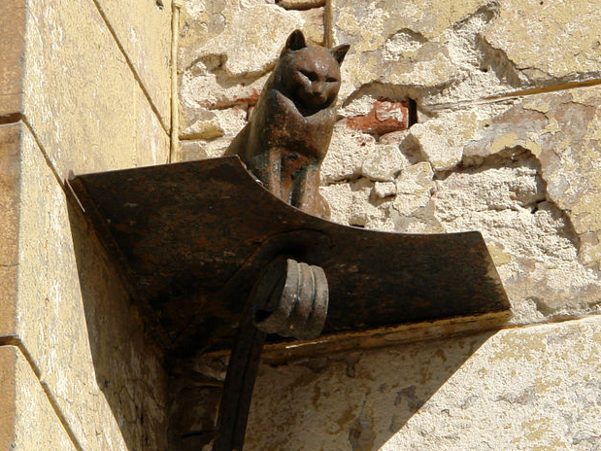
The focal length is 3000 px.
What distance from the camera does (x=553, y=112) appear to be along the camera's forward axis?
6994 millimetres

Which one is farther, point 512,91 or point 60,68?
point 512,91

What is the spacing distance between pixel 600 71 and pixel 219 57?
3.61 feet

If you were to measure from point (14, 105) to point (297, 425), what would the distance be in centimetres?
136

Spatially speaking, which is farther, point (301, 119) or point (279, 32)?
point (279, 32)

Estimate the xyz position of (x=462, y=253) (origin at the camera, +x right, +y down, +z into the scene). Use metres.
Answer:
(0.33, 0.06, 6.15)

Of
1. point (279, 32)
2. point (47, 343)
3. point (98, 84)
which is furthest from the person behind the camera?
point (279, 32)

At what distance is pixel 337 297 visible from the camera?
6.47 meters

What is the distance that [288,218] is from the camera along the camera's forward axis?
6.05m

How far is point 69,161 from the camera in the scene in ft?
19.5

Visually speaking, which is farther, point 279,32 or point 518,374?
point 279,32

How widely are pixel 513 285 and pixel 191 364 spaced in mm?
758

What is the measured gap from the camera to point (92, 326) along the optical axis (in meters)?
6.01

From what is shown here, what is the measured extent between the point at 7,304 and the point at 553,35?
2.30 metres

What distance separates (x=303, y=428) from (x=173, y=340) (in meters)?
0.39

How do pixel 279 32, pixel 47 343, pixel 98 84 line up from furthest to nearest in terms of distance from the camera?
pixel 279 32, pixel 98 84, pixel 47 343

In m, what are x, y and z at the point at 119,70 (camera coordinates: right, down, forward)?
(-0.41, -0.35, 6.76)

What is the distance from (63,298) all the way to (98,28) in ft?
3.25

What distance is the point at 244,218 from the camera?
19.9 feet

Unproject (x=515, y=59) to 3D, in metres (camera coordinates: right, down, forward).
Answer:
(0.51, -0.39, 7.14)

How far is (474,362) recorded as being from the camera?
6.53 m

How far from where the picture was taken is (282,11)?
7673 mm

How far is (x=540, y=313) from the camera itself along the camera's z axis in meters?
6.57
